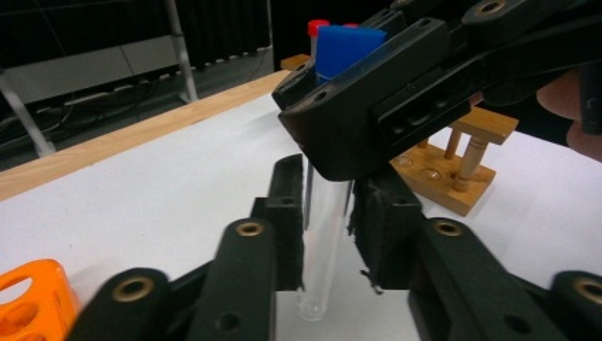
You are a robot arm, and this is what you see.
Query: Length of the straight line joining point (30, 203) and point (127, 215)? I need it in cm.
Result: Roughly 10.1cm
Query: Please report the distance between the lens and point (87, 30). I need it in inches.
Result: Roughly 61.0in
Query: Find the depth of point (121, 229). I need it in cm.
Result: Roughly 26.9cm
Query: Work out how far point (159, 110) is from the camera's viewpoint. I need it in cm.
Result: Roughly 177.2cm
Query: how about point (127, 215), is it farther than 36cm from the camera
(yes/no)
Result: No
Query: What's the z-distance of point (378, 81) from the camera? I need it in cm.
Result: Roughly 6.8cm
